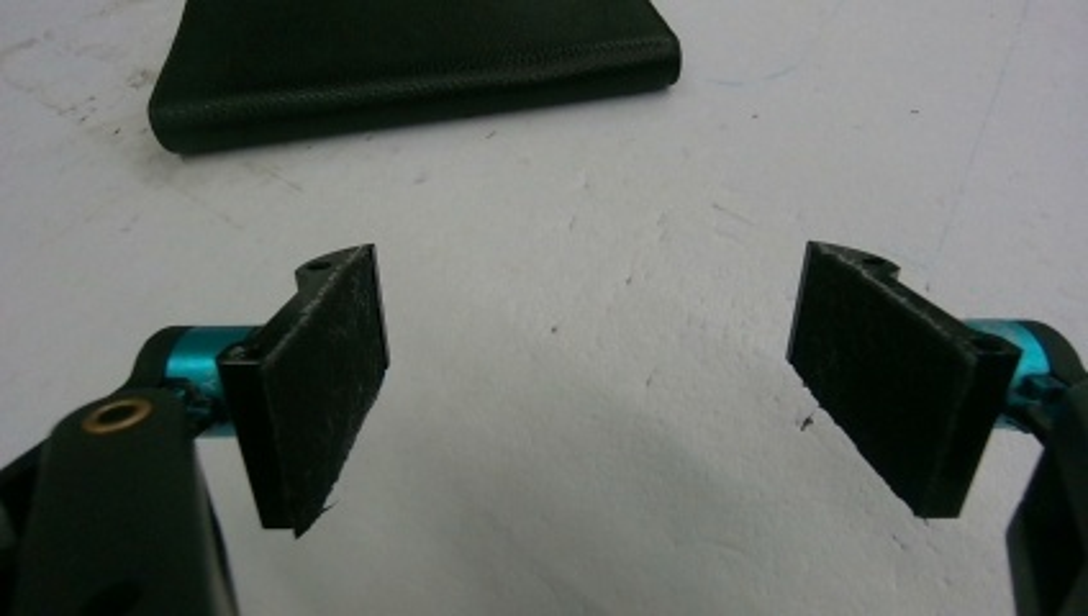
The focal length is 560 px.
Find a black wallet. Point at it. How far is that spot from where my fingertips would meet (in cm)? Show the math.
Where the fingertips would meet: at (587, 340), depth ~ 11.2 cm
Black wallet: at (288, 70), depth ~ 19.4 cm
Ahead = object depth - fingertip depth = 19.4 - 11.2 = 8.2 cm
Right of the fingertips ~ -9.8 cm
Down from the fingertips ~ -8.9 cm
Distance = sqrt(ahead**2 + right**2 + down**2) = sqrt(8.2**2 + (-9.8)**2 + (-8.9)**2) = 15.6 cm
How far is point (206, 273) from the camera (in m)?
0.166
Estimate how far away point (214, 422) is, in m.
0.075
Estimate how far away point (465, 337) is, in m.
0.151
